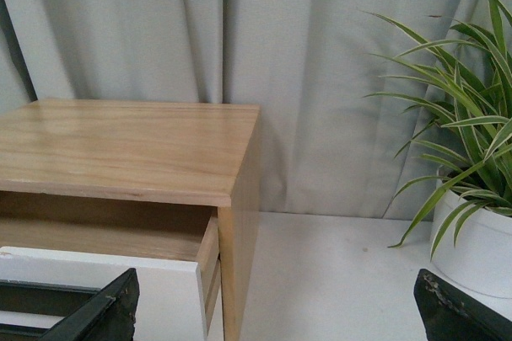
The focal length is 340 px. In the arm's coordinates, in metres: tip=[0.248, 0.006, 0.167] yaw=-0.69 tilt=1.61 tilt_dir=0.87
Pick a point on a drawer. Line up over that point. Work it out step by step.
Drawer: pixel (38, 238)
Spot straight below the gripper: below the picture
Gap right in the picture ≈ -0.219 m
Gap up in the picture ≈ 0.208 m
Picture right, in the arm's axes = (cos(yaw), sin(yaw)) = (cos(-0.69), sin(-0.69)) = (0.771, -0.637)
Picture up, in the arm's axes = (-sin(yaw), cos(yaw)) = (0.637, 0.771)
Move = gap right × picture right + gap up × picture up = -0.219 × (0.771, -0.637) + 0.208 × (0.637, 0.771) = (-0.036, 0.300) m
New position = tip + move = (0.248, 0.006) + (-0.036, 0.300) = (0.212, 0.306) m
Length of the move = √((-0.036)² + 0.300²) = 0.302 m
Lined up already (within 0.02 m)? 0.302 ≥ 0.02, so no
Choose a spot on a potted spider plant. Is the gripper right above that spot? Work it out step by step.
Potted spider plant: pixel (473, 252)
Spot straight below the gripper: below the picture
Gap right in the picture ≈ 0.284 m
Gap up in the picture ≈ 0.265 m
Picture right, in the arm's axes = (cos(yaw), sin(yaw)) = (cos(-0.69), sin(-0.69)) = (0.771, -0.637)
Picture up, in the arm's axes = (-sin(yaw), cos(yaw)) = (0.637, 0.771)
Move = gap right × picture right + gap up × picture up = 0.284 × (0.771, -0.637) + 0.265 × (0.637, 0.771) = (0.388, 0.023) m
New position = tip + move = (0.248, 0.006) + (0.388, 0.023) = (0.636, 0.029) m
Length of the move = √(0.388² + 0.023²) = 0.389 m
Lined up (within 0.02 m)? 0.389 ≥ 0.02, so no
